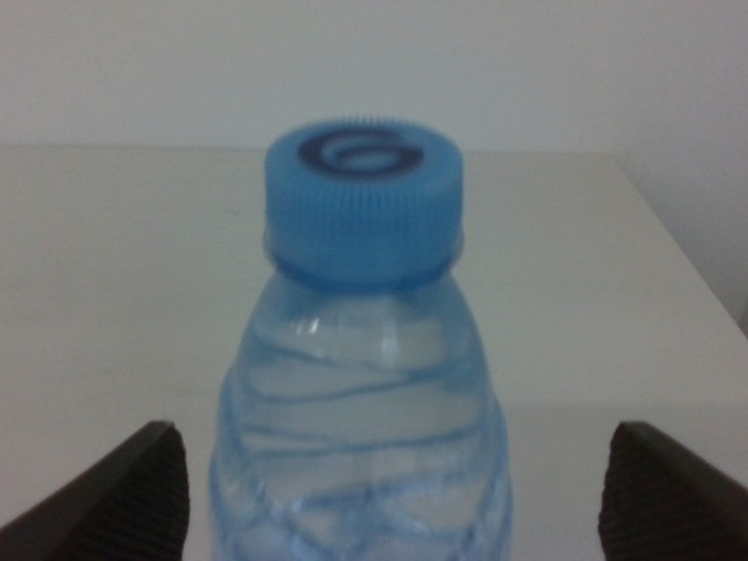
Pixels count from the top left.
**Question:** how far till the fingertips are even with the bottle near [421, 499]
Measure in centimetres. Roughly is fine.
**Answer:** 11 centimetres

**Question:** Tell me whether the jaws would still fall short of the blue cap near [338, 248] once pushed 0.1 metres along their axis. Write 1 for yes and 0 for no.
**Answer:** 1

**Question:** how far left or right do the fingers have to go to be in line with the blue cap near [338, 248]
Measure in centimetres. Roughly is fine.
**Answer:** left: 2 centimetres

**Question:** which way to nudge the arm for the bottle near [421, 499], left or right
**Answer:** right

